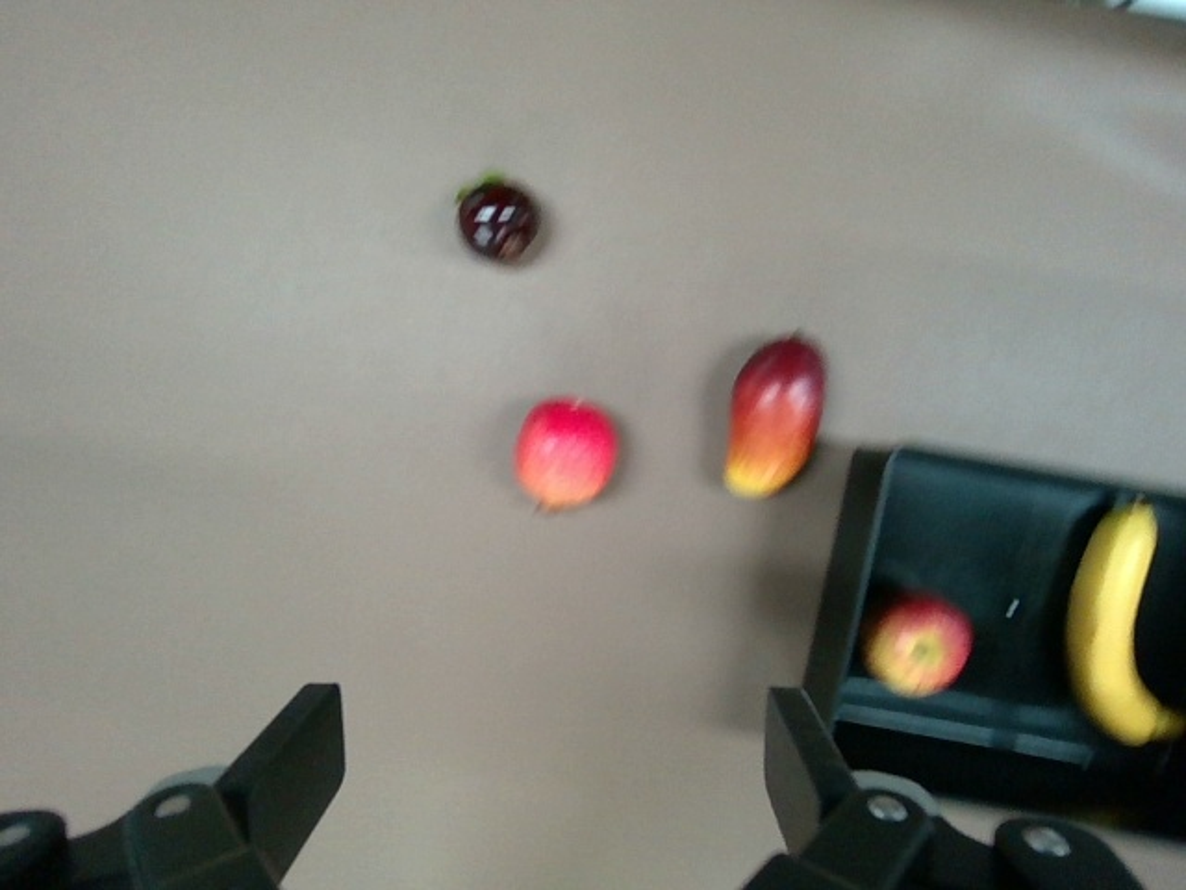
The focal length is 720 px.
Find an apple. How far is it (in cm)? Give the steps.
Location: (918, 646)
Opposite edges: (893, 690), (939, 599)
Size in the image = √((939 - 893)² + (690 - 599)²) = 102 px
Actual size ≈ 7.4 cm
Depth = focal length · actual size / size in the image = 720 · 7.4 / 102 = 52.2 cm
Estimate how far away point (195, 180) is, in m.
0.570
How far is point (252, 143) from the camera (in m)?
0.565
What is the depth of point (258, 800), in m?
0.115
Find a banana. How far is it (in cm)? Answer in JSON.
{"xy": [1112, 622], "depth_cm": 53.2}
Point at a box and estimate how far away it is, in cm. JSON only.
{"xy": [858, 559], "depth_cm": 49.7}
